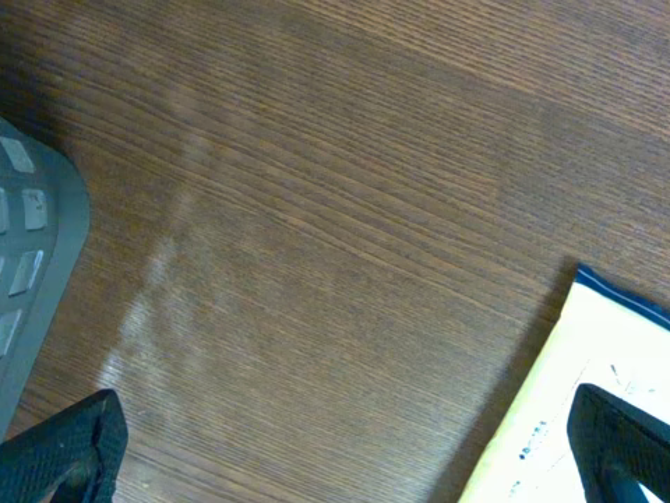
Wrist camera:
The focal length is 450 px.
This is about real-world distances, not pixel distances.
From the point at (165,414), how far is the point at (582,232)?
around 0.245 m

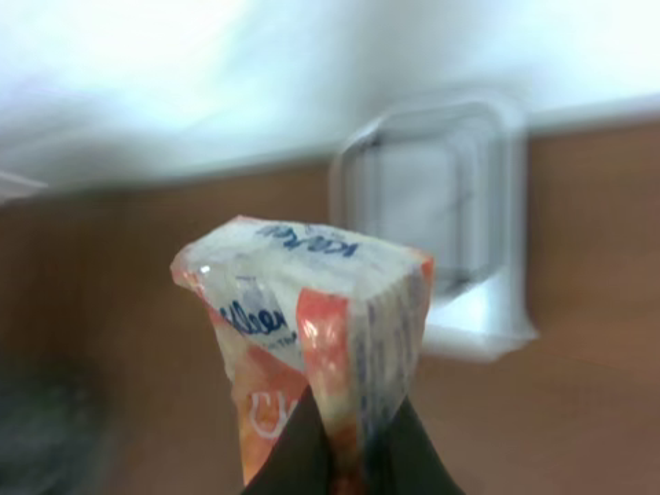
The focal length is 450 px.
From the point at (444,103), how far is the point at (58,195)?
around 0.590 m

